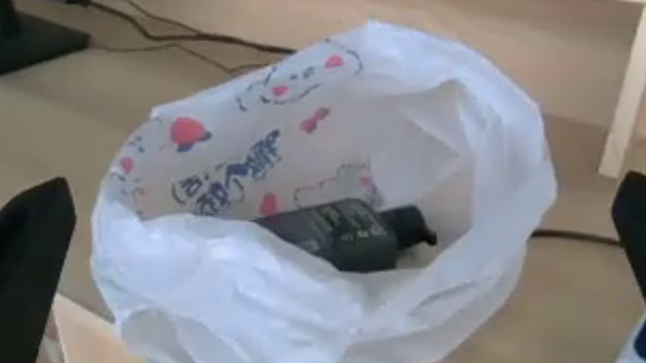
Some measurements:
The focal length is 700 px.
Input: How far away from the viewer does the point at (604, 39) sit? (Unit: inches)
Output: 25.3 in
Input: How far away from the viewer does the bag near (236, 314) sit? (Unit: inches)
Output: 13.8 in
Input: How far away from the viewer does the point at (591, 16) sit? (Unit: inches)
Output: 25.2 in
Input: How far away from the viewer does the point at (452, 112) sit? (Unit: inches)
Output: 20.0 in
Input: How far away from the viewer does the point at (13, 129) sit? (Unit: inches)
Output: 26.8 in
